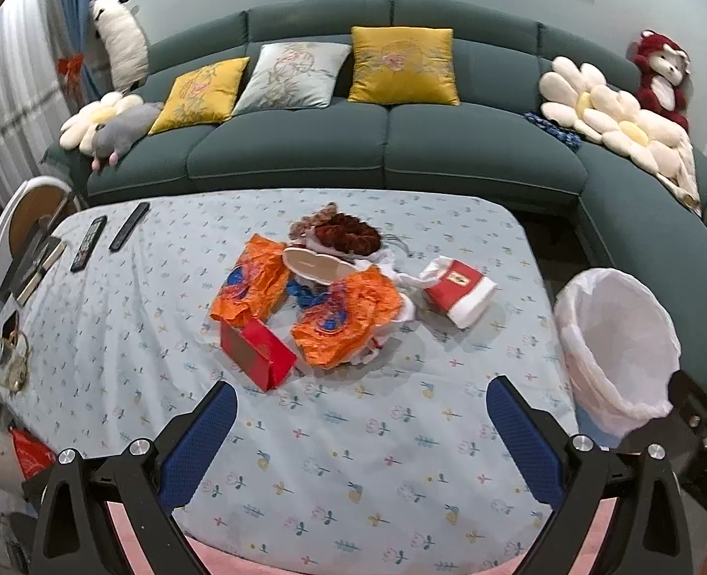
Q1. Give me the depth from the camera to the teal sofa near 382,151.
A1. 871 mm.

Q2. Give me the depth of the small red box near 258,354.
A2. 302 mm.

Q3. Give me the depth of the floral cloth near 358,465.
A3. 267 mm.

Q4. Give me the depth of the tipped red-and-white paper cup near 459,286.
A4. 370 mm.

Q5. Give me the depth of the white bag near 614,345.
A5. 418 mm.

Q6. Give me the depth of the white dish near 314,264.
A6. 367 mm.

